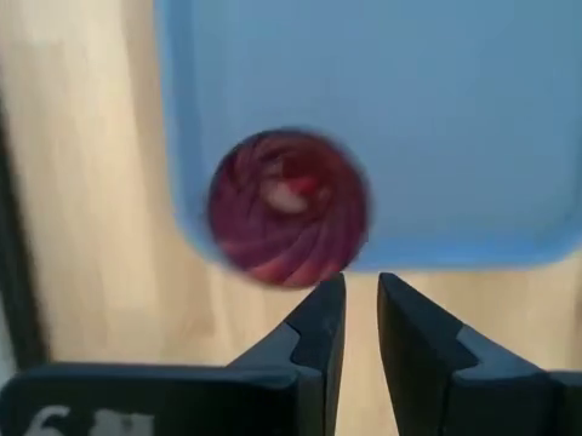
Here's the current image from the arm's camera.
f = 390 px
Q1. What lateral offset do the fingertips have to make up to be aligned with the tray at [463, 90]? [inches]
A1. 4 in right

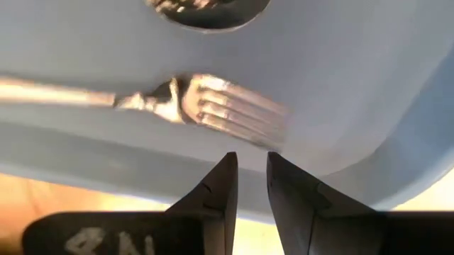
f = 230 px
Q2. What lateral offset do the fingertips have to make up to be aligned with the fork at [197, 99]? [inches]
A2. 1 in left

